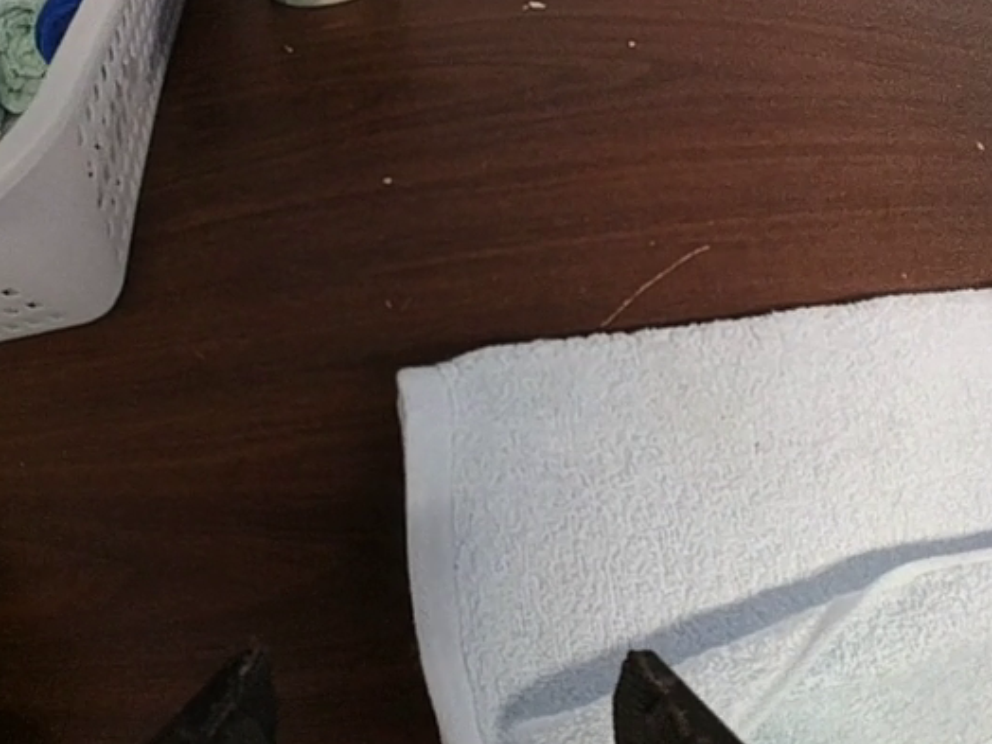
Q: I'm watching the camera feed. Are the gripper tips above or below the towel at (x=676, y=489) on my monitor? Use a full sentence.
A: The gripper tips appear below the towel at (x=676, y=489) in the photo.
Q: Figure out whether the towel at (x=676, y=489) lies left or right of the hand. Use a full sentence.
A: To reach the towel at (x=676, y=489), the hand has to go right.
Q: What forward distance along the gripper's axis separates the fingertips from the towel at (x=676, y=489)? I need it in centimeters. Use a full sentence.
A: The forward offset of the towel at (x=676, y=489) from the gripper's fingertips along the tool axis is 7.8 cm.
